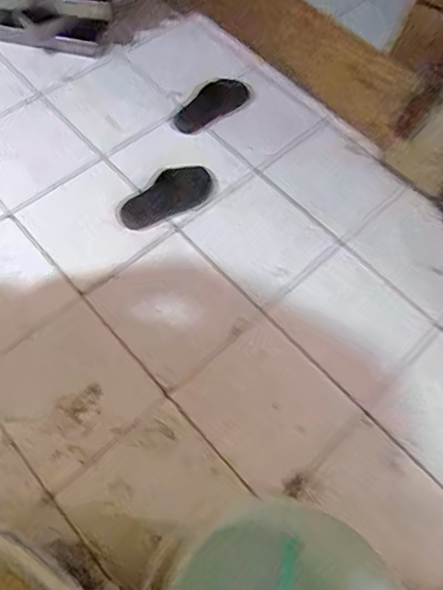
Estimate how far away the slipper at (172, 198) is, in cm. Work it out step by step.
Edges: (118, 216), (212, 177)
Actual size across the line of sight ≈ 27.6 cm
Size in the image = √((212 − 118)² + (216 − 177)²) = 102 px
Focal length ≈ 530 px
Depth = focal length × actual size / size in the image = 530 × 27.6 / 102 = 143.4 cm
